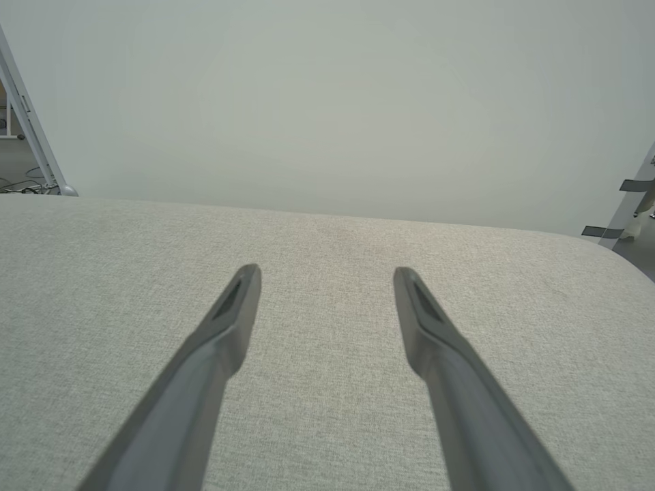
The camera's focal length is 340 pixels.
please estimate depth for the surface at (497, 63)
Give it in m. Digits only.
0.495

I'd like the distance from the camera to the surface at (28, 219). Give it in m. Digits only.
0.420

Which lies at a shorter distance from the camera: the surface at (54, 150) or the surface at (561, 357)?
surface at (561, 357)

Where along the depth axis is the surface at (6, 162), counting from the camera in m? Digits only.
1.582

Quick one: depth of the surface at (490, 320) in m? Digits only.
0.303

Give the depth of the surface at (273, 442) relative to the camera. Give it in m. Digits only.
0.207

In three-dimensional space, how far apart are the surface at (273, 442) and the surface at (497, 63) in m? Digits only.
0.564

